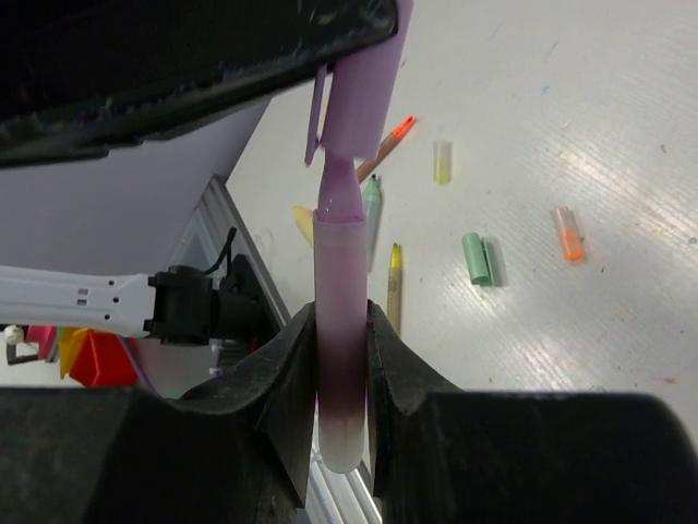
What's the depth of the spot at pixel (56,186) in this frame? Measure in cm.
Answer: 62.9 centimetres
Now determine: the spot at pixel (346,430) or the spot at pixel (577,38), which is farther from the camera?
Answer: the spot at pixel (577,38)
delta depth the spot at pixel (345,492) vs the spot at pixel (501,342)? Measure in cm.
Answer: 8.4 centimetres
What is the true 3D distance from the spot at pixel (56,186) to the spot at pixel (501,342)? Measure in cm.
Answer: 65.5 centimetres
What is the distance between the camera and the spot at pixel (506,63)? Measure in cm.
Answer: 37.4 centimetres
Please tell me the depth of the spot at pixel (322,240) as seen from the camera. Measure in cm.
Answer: 10.9 centimetres
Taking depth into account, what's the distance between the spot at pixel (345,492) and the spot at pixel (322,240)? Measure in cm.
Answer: 38.9 centimetres
